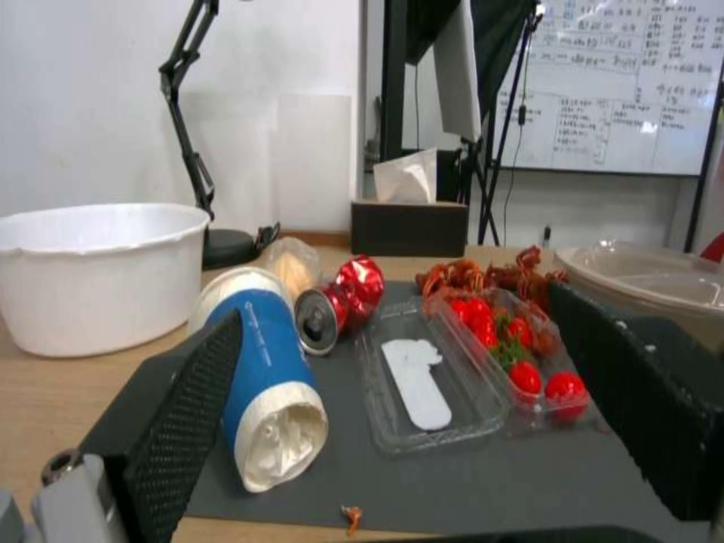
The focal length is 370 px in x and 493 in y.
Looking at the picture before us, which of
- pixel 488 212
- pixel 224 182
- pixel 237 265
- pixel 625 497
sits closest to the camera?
pixel 625 497

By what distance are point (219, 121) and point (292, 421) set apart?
0.694 metres

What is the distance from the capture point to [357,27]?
75.0 centimetres

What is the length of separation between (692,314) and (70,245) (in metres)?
0.709

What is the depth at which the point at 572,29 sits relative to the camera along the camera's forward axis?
2.296m

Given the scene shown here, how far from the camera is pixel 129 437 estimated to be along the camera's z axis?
0.067m

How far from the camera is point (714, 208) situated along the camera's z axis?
2.512 meters

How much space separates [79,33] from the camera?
2.484 feet

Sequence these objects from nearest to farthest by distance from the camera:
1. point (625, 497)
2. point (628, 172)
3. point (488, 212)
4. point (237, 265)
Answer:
1. point (625, 497)
2. point (237, 265)
3. point (488, 212)
4. point (628, 172)

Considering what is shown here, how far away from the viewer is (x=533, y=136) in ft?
8.011

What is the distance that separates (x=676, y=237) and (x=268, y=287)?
3.520 metres

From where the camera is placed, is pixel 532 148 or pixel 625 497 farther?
pixel 532 148

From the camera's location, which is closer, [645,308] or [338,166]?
[645,308]

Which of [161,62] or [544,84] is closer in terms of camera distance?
[161,62]

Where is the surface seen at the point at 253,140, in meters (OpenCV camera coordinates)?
(-0.229, -0.220, 0.801)

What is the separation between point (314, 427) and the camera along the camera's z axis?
0.800ft

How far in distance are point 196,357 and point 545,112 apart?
2.771m

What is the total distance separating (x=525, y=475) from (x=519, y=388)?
0.071m

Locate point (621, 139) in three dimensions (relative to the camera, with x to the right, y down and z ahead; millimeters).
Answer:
(1770, -686, 2439)

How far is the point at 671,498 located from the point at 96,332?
43.9 cm

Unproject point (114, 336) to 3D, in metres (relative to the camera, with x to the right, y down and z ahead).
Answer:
(-0.253, 0.048, 0.377)

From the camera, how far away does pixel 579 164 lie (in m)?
2.479

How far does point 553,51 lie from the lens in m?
2.327
